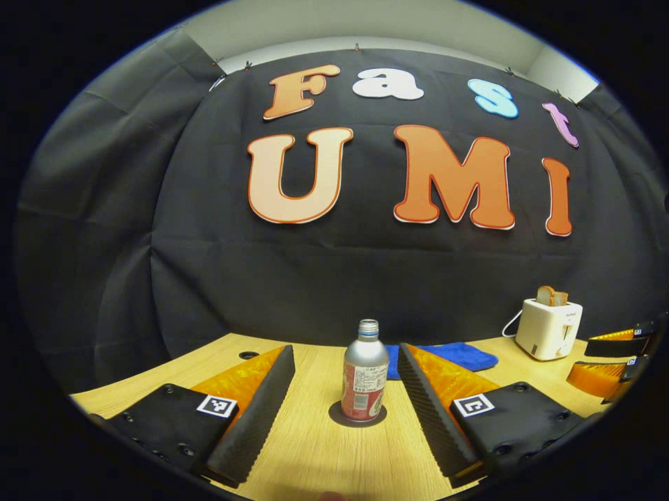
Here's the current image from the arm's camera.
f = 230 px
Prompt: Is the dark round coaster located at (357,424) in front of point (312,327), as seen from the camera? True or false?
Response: true

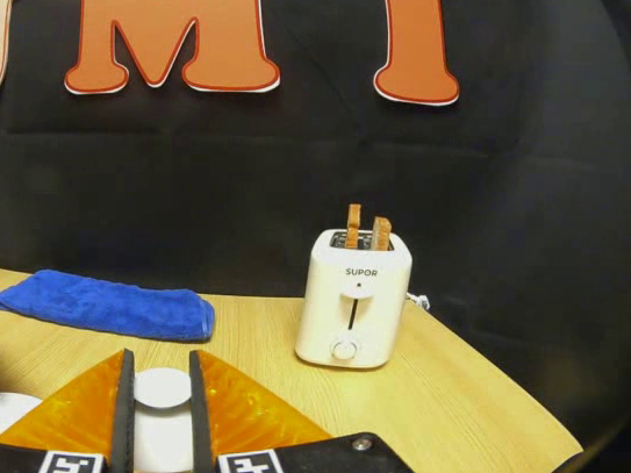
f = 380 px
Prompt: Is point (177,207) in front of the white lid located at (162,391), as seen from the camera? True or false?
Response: false

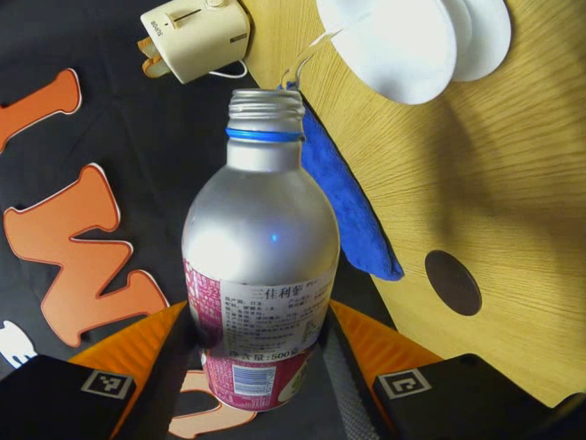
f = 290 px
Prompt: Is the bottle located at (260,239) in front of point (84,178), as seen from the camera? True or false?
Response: true

